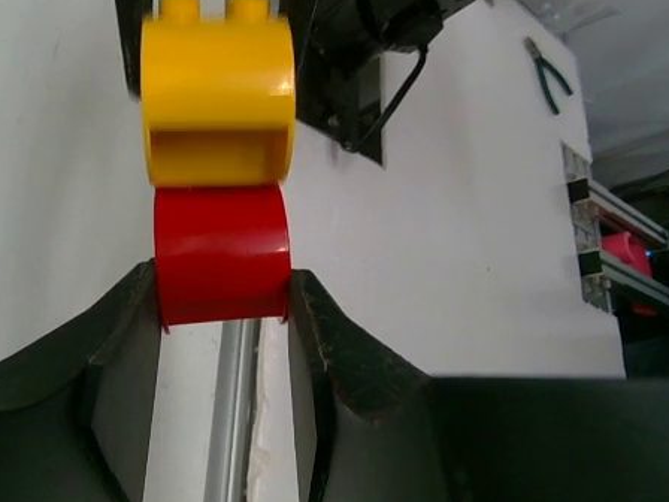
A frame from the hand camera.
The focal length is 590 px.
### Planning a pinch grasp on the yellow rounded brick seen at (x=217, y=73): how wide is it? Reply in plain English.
Width-wise, the yellow rounded brick seen at (x=217, y=73) comes in at 3.2cm.

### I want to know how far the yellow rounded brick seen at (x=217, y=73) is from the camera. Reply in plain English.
Relative to the camera, the yellow rounded brick seen at (x=217, y=73) sits at a depth of 12.2cm.

